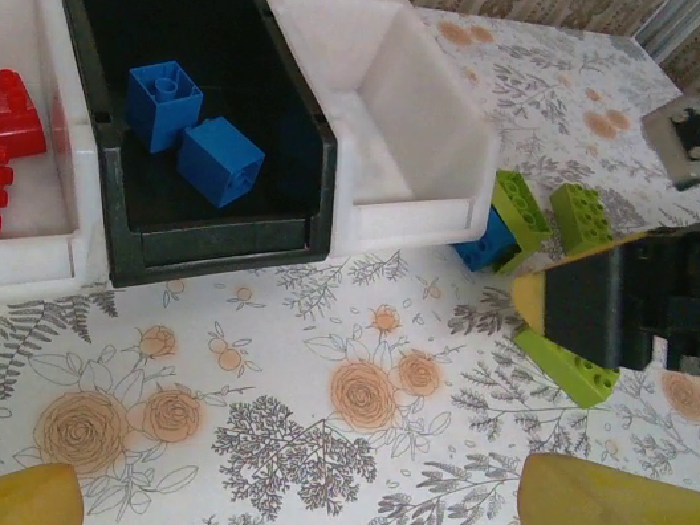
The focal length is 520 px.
<question>Which side of the blue square brick at pixel (484, 252) is its far side from the gripper, right or left, as the camera sees it? Return JSON.</question>
<answer>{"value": "right"}</answer>
<question>Which direction, left or right as seen by the camera, moves the small blue lego at pixel (162, 97) horizontally farther from the blue square brick at pixel (484, 252)? Return JSON.</question>
<answer>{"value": "left"}</answer>
<question>Scanning the gripper left-to-right across the camera view, does it line up with the small blue lego at pixel (162, 97) before or after crossing where it is now? Return JSON.</question>
<answer>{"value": "before"}</answer>
